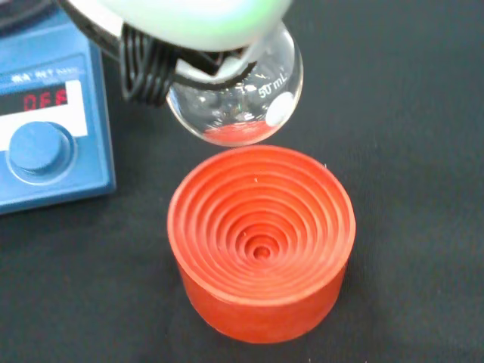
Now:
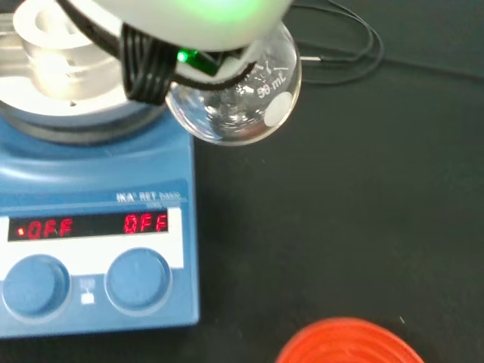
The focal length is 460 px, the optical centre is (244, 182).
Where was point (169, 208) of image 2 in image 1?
[67, 81]
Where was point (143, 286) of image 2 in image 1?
[44, 153]
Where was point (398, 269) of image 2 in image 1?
[323, 124]
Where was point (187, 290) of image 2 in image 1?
[94, 154]
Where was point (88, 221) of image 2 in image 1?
out of view
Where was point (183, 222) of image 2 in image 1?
[83, 93]
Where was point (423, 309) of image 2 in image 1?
[349, 154]
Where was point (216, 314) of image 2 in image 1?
[137, 187]
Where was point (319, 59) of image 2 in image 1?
out of view
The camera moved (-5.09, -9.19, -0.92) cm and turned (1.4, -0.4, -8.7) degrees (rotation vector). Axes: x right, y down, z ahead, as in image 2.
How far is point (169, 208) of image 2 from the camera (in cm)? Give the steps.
In image 1: (67, 81)
Lens distortion: small
Corrected for the turn = (67, 81) rotated by (-1.4, 0.4, 8.7) degrees = (88, 68)
Disparity in y = 68 - 208 = -140 px
Pixels from centre = 68 - 182 = -114 px
Depth = (focal length * move down - pixels from centre * move ahead) / disparity = (460 * (-9.19) - (-114) * (-0.92)) / (-140) = (-4227.4 - 104.88) / (-140) = -4332.28 / (-140) = 30.9 cm
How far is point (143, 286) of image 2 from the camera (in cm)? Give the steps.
In image 1: (44, 153)
Lens distortion: small
Corrected for the turn = (44, 153) rotated by (-1.4, 0.4, 8.7) degrees = (54, 135)
Disparity in y = 135 - 286 = -151 px
Pixels from centre = 135 - 182 = -47 px
Depth = (focal length * move down - pixels from centre * move ahead) / disparity = (460 * (-9.19) - (-47) * (-0.92)) / (-151) = (-4227.4 - 43.24) / (-151) = -4270.64 / (-151) = 28.3 cm
